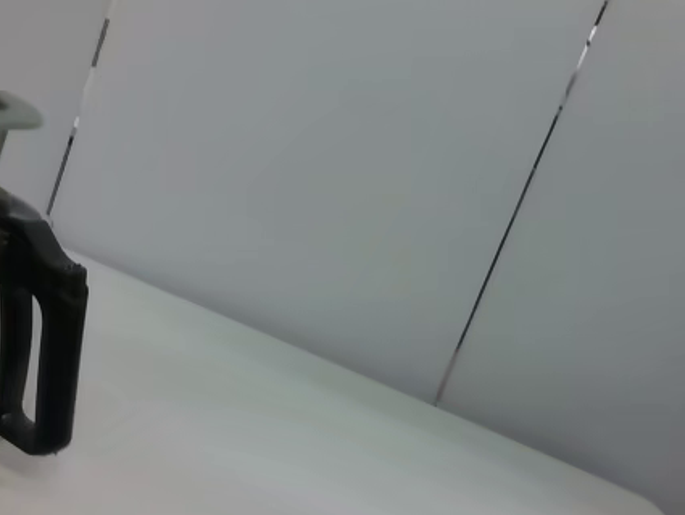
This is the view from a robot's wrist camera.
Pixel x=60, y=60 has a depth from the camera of 81.7 cm.
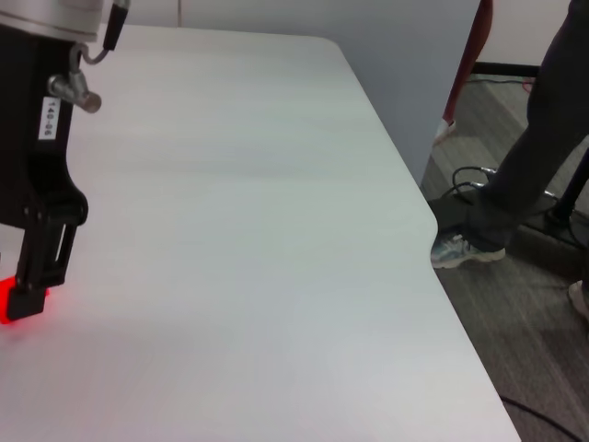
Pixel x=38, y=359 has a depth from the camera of 30.3 cm.
